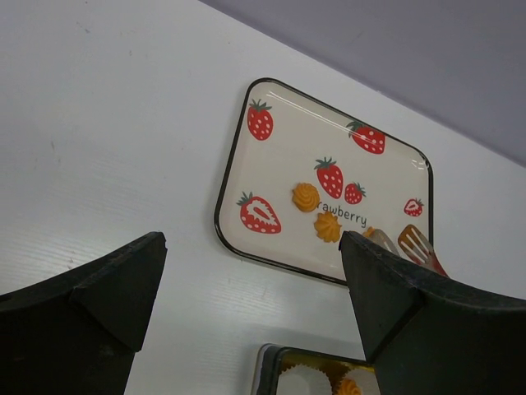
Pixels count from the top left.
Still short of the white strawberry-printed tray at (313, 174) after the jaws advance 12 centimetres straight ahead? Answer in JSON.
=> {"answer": true}
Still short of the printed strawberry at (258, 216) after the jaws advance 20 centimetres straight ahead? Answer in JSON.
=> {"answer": false}
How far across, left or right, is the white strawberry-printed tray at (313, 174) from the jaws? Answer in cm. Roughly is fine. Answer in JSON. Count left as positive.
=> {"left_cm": -8}
